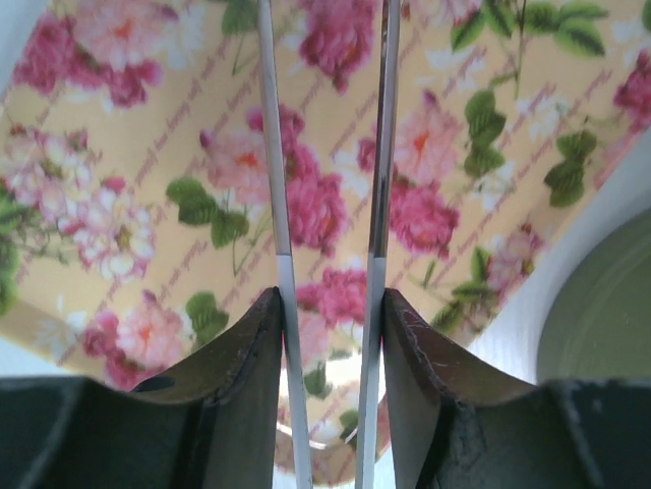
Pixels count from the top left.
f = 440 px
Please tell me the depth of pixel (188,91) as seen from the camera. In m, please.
0.173
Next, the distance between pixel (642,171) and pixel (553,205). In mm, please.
49
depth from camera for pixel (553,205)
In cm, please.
19.5
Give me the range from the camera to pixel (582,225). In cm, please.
20.5
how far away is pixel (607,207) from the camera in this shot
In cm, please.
20.3
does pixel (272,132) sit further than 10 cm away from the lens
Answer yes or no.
yes
